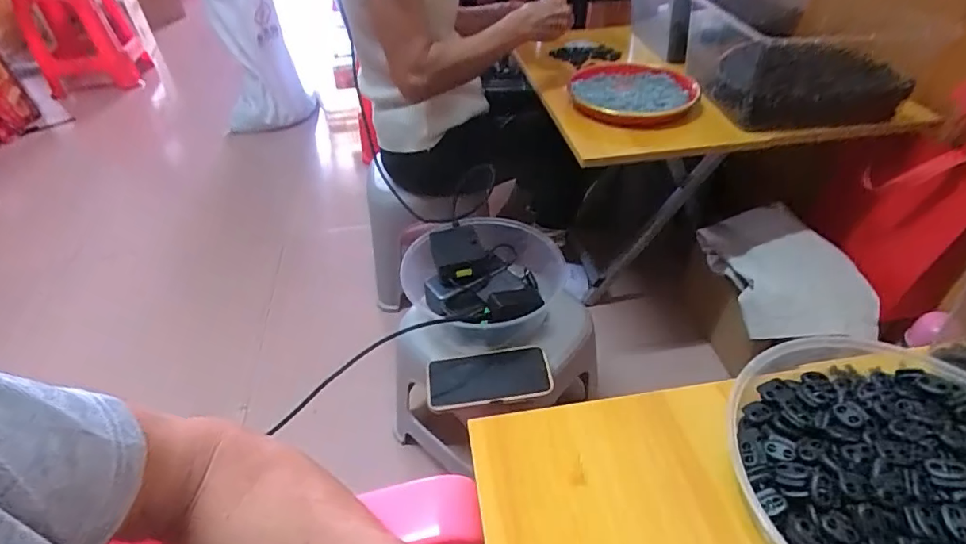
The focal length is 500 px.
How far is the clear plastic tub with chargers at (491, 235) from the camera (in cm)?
75.9
